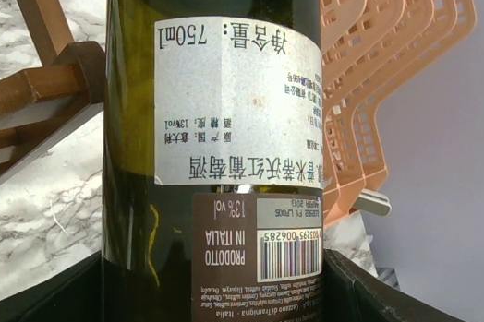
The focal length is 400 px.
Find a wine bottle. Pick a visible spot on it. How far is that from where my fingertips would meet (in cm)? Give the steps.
Where the fingertips would meet: pixel (214, 258), depth ~ 14.9 cm
Wine bottle: pixel (211, 161), depth ~ 10.4 cm
Ahead = object depth - fingertip depth = 10.4 - 14.9 = -4.5 cm
Right of the fingertips ~ 0.2 cm
Down from the fingertips ~ -3.1 cm
Straight-line distance = sqrt(ahead**2 + right**2 + down**2) = sqrt((-4.5)**2 + 0.2**2 + (-3.1)**2) = 5.5 cm
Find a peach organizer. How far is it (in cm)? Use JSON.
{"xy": [416, 18], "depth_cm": 47.7}
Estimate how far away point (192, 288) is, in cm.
10.3
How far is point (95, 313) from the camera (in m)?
0.121
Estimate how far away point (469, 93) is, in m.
0.665
